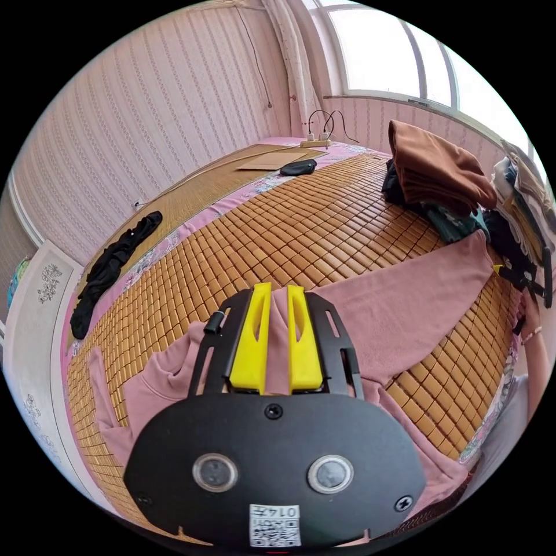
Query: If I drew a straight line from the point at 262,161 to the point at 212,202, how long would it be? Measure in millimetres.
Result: Approx. 456 mm.
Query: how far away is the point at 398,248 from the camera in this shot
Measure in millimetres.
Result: Approx. 305 mm.
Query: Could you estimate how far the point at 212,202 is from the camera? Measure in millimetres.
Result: Approx. 612 mm.
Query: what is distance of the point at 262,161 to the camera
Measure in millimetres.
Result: Approx. 801 mm.
